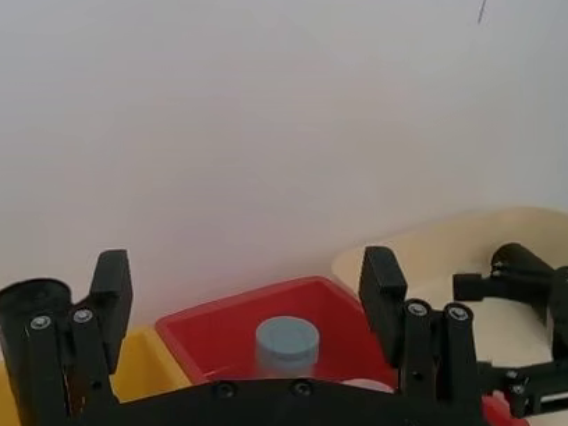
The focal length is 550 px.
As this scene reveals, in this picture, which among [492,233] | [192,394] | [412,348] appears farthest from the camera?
[492,233]

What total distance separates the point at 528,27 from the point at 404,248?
0.297 m

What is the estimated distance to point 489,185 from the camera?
0.734 meters

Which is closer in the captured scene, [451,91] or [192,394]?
[192,394]

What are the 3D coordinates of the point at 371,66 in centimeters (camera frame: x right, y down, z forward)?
(8.7, -14.9, 56.1)

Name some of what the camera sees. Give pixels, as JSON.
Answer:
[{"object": "bag", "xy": [17, 323]}]

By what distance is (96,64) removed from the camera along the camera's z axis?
0.417 metres

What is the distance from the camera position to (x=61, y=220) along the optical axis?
0.441 metres

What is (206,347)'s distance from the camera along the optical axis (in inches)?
20.61

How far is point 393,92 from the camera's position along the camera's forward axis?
1.939 feet

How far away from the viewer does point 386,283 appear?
168 millimetres

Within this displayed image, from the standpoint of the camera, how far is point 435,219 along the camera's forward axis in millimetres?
701

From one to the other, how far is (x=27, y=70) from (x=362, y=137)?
34.1 centimetres

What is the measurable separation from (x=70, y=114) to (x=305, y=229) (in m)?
0.278

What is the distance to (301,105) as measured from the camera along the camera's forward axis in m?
0.538

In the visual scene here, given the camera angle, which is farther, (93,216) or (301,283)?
(301,283)

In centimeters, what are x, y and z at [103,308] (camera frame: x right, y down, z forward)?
(-5.2, 2.7, 15.4)

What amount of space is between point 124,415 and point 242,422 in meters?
0.024
